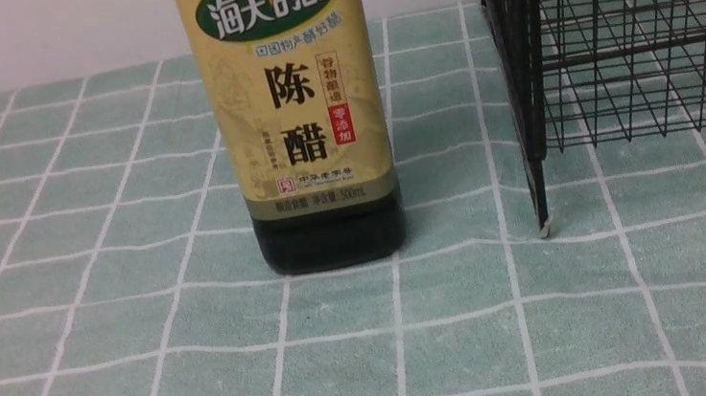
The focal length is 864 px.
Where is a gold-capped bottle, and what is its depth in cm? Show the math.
Location: (299, 115)
Endpoints: (215, 117), (378, 86)
Size in pixels = sqrt((378 - 215)**2 + (117 - 86)**2) = 166 px
Real size ~ 6.7 cm
Distance = focal length * real size / size in pixels = 864 * 6.7 / 166 = 34.9 cm
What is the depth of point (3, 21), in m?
0.58
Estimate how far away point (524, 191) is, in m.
0.43
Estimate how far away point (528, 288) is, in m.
0.38
